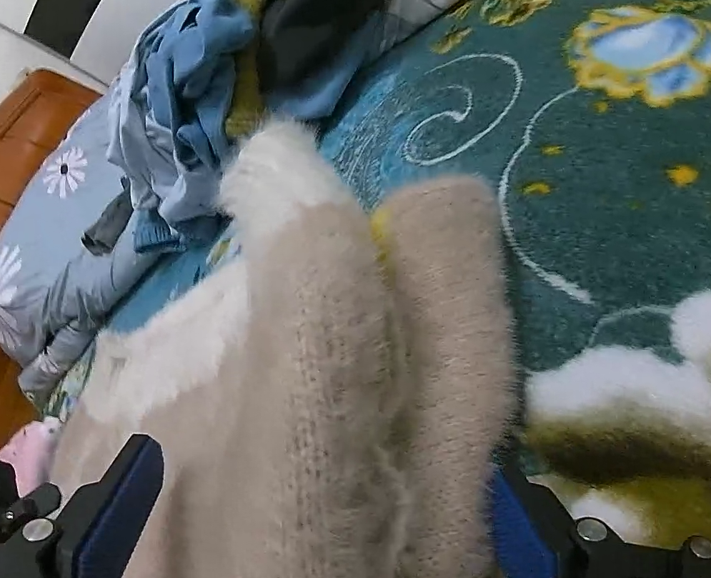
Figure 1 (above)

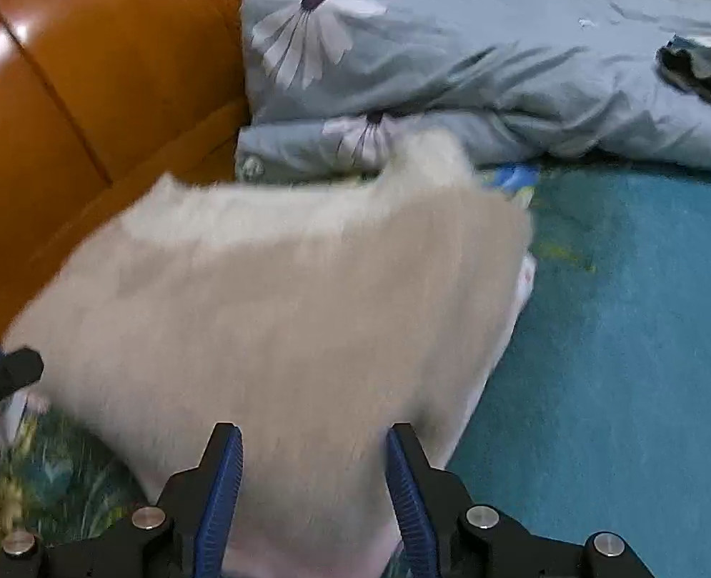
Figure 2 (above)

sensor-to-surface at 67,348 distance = 212 mm.
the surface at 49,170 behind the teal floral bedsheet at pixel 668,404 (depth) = 257 mm.
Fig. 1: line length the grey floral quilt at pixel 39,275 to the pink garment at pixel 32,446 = 374 mm.
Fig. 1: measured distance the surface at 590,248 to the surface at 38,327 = 888 mm.
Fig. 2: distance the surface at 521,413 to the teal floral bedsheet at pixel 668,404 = 83 mm.
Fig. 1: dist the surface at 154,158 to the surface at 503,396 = 385 mm.
